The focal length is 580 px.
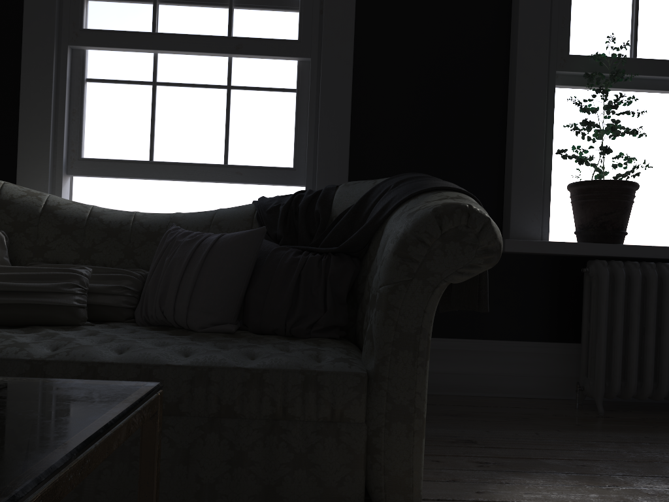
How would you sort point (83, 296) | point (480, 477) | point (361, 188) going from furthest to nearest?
1. point (361, 188)
2. point (83, 296)
3. point (480, 477)

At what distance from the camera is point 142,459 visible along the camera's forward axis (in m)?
0.80

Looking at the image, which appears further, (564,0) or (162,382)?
(564,0)

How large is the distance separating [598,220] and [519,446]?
4.59ft

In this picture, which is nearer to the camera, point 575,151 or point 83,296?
point 83,296

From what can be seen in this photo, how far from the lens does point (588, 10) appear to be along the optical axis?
336 cm

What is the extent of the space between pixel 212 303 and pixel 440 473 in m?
1.06

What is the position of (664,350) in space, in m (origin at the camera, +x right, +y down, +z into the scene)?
(1.76, 0.46, 3.08)

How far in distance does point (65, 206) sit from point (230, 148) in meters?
0.98

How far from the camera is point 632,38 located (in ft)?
11.1

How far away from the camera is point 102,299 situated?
2438 millimetres

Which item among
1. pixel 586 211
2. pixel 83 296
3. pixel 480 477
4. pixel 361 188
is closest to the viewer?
pixel 480 477

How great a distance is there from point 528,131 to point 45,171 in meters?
2.72

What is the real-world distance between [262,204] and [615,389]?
209 cm

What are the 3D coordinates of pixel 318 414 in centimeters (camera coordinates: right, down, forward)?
(-5, 45, 174)

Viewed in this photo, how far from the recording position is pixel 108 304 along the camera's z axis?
243cm

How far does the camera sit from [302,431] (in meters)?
1.74

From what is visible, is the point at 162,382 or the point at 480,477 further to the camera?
the point at 480,477

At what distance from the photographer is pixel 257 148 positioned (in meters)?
3.36

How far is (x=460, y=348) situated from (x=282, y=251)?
1.48 meters

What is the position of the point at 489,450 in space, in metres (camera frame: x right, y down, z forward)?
(0.64, 0.77, 2.39)

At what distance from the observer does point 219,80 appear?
3354mm

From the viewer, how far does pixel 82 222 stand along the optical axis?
8.92 feet
